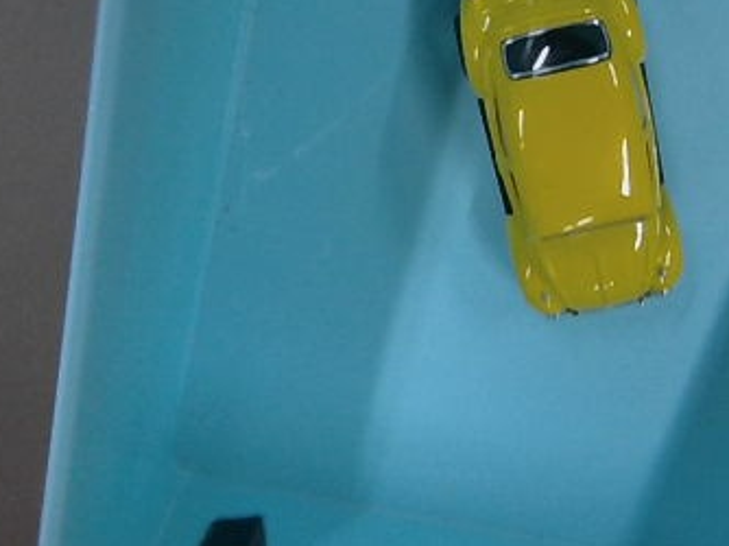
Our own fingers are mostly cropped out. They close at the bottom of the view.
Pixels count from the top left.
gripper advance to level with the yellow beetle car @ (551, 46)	9 cm
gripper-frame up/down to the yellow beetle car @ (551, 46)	8 cm up
